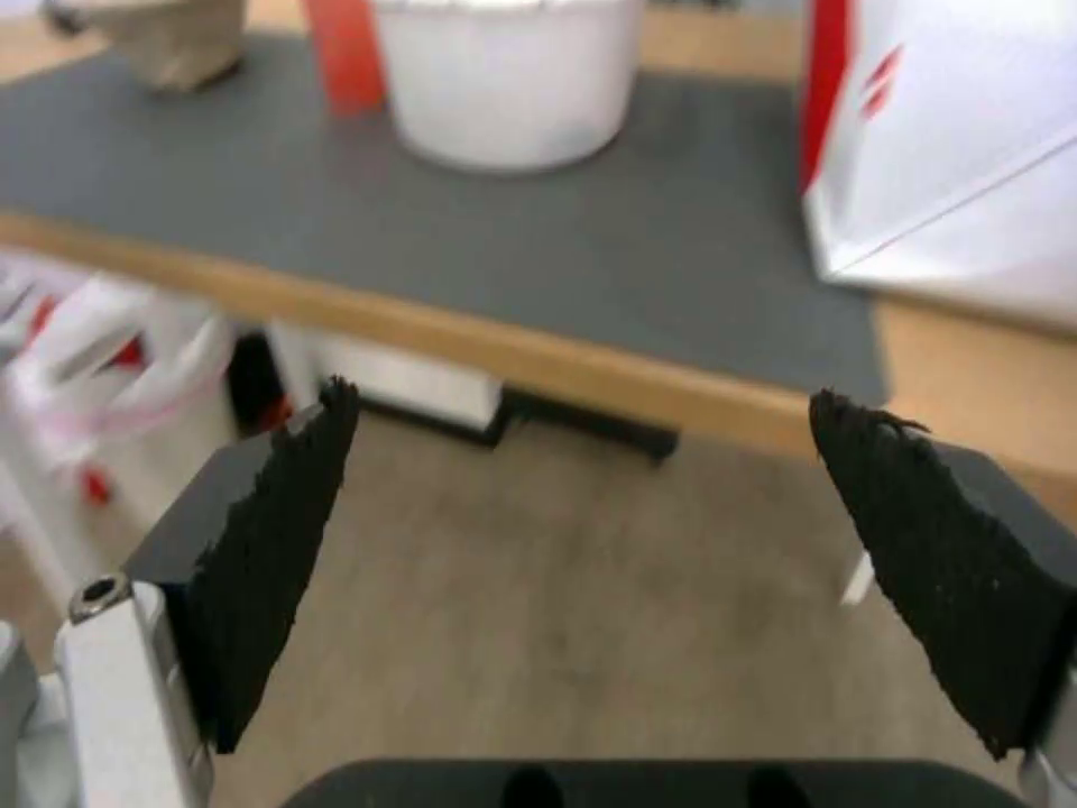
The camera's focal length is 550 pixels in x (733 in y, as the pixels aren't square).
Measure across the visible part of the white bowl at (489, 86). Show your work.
Physical span ≈ 18.8 cm
Edges: (386, 86), (633, 86)
Apparent span = 633 − 386 = 247 px
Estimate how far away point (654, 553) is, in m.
1.18
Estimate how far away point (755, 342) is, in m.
0.28
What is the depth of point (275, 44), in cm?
63.5
